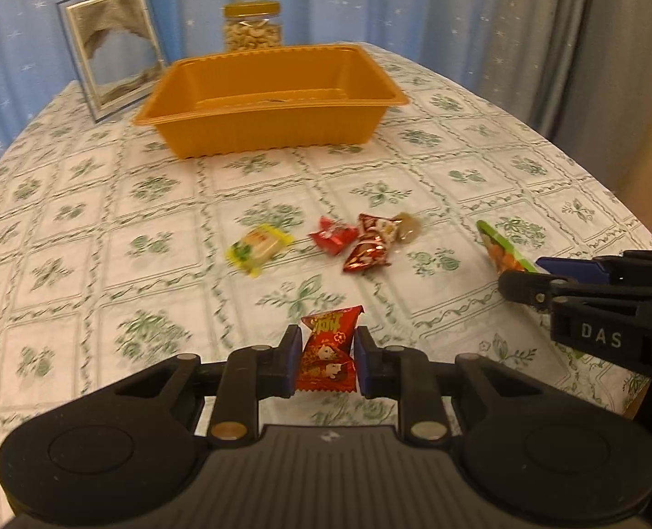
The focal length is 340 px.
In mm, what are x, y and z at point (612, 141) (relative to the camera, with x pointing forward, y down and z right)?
(873, -446, 1075)

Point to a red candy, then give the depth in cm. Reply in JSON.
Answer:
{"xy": [328, 358], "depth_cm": 14.5}

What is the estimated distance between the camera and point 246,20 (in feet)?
1.375

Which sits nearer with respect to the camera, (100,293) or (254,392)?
(254,392)

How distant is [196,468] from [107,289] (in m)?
0.219

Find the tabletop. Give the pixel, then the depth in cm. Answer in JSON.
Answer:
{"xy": [453, 154], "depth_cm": 35.1}

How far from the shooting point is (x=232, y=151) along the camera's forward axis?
0.338m

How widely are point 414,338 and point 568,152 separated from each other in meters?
1.339

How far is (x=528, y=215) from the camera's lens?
0.926 ft

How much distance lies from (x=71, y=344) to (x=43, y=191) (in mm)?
250

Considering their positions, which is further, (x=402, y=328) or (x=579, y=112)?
(x=579, y=112)

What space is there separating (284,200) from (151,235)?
118mm

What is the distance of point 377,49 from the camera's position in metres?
0.672

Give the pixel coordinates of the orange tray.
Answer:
(270, 99)

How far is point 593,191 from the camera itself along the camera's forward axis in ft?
1.034

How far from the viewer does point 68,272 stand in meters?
0.227

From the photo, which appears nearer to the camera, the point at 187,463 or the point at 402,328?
the point at 187,463

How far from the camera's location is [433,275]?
0.233m

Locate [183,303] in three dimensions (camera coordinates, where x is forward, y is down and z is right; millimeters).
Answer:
(214, 27, -95)

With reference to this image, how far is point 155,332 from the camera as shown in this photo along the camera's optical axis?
0.650ft
